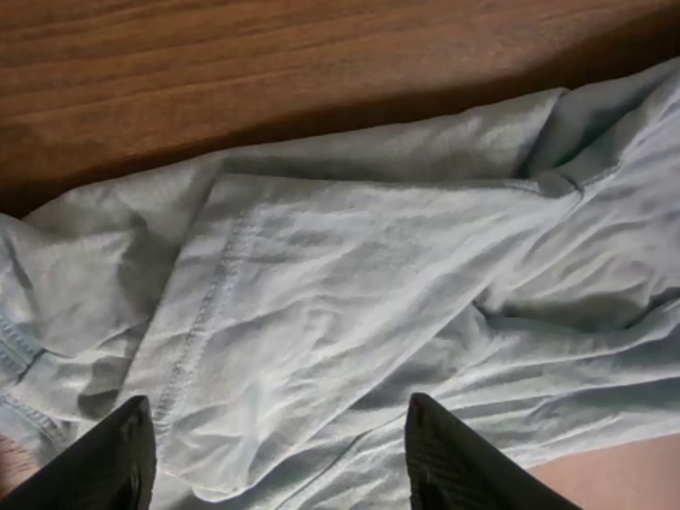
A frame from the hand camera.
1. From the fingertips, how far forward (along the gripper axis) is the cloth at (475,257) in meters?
0.088 m
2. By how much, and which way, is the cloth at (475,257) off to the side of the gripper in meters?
0.075 m to the right
